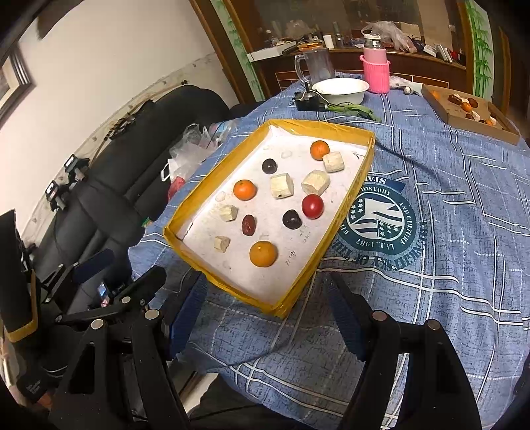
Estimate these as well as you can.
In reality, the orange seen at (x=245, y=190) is 4 cm wide.
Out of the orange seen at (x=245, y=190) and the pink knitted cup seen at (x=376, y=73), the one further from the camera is the pink knitted cup.
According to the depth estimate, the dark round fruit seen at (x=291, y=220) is 26 cm from the camera.
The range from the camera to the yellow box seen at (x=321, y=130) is 34 cm.
